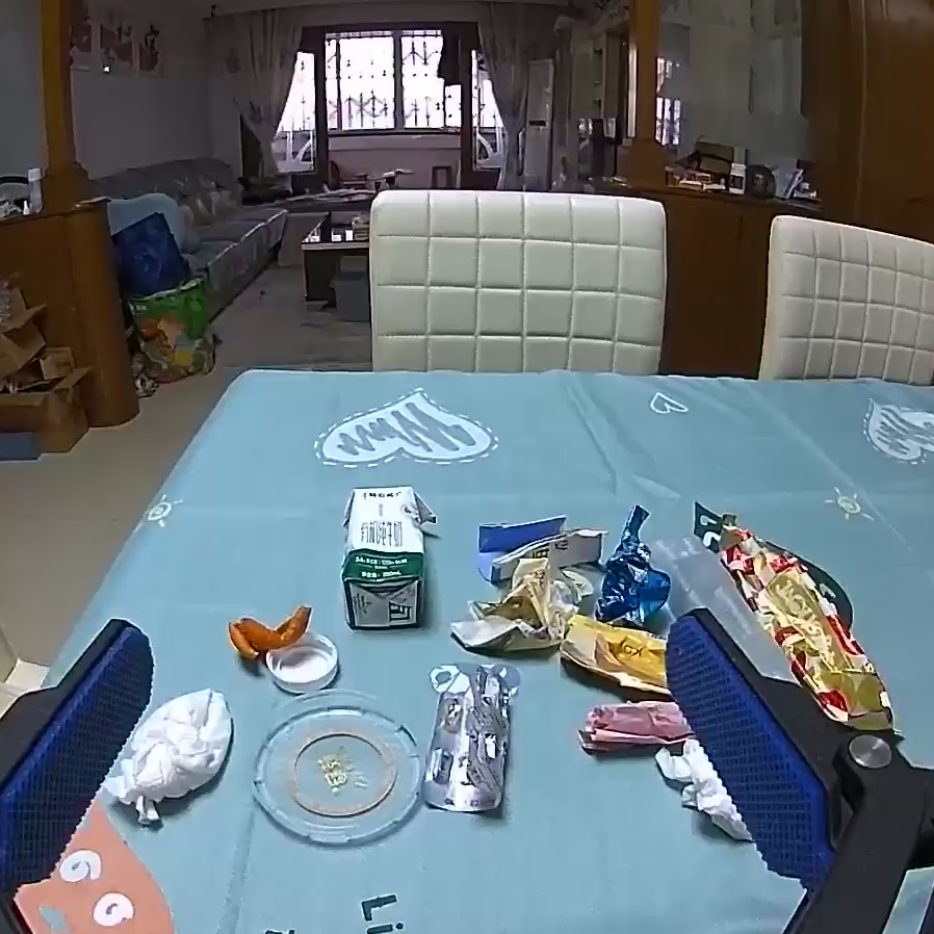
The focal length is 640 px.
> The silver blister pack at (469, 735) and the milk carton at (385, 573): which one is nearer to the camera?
the silver blister pack
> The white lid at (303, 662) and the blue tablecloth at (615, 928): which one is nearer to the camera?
the blue tablecloth
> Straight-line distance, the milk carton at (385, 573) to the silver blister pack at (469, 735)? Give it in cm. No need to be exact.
approximately 11 cm
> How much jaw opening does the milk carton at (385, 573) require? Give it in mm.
approximately 48 mm
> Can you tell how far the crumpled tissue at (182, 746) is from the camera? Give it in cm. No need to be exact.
approximately 27 cm
